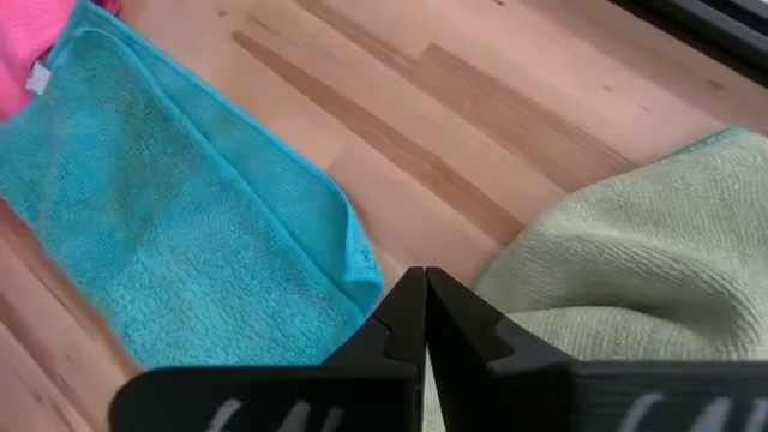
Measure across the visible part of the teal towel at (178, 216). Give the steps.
Actual size ≈ 16.7 cm
Opposite edges: (104, 314), (252, 121)
Apparent size = √((252 − 104)² + (314 − 121)²) = 243 px
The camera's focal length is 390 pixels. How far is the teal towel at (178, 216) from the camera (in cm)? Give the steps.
Distance = focal length × actual size ÷ apparent size = 390 × 16.7 ÷ 243 = 26.8 cm
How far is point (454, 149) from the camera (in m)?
0.225
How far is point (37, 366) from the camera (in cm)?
27.6
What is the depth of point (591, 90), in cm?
21.1
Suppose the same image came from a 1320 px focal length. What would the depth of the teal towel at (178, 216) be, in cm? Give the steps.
Distance = focal length × actual size ÷ apparent size = 1320 × 16.7 ÷ 243 = 90.7 cm
